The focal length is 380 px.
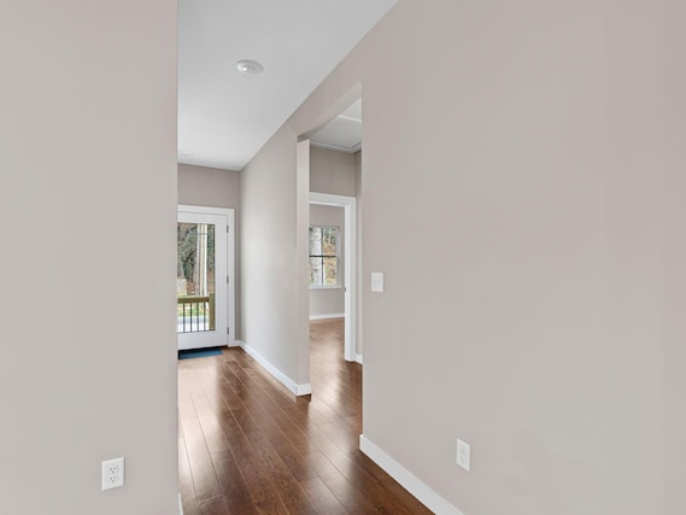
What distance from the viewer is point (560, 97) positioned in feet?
4.24

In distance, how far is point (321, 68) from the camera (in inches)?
110

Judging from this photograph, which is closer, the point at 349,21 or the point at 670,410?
the point at 670,410

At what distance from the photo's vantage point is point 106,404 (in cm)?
156

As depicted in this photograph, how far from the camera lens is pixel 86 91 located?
5.01 feet

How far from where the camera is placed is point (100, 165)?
1547mm

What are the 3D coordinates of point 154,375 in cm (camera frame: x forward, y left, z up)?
(163, 79, -50)

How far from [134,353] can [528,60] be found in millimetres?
1942

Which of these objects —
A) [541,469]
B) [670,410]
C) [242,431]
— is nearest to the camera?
[670,410]

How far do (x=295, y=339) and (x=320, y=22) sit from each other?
2636mm

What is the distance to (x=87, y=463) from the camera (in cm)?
154

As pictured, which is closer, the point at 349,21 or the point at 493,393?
the point at 493,393

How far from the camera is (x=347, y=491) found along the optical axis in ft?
6.77

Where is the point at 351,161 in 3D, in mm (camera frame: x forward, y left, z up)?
(4925, -116, 1250)

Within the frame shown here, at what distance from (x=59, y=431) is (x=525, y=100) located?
2.18m

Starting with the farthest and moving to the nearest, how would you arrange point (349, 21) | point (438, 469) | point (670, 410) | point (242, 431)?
1. point (242, 431)
2. point (349, 21)
3. point (438, 469)
4. point (670, 410)

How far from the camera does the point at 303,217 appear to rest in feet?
11.9

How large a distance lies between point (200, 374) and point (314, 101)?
315 centimetres

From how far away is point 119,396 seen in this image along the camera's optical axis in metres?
1.58

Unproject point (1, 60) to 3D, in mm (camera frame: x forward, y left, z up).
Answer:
(1430, 1234, 713)

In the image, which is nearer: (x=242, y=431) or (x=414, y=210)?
(x=414, y=210)

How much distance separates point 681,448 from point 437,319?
1.00 metres

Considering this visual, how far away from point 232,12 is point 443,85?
4.31ft
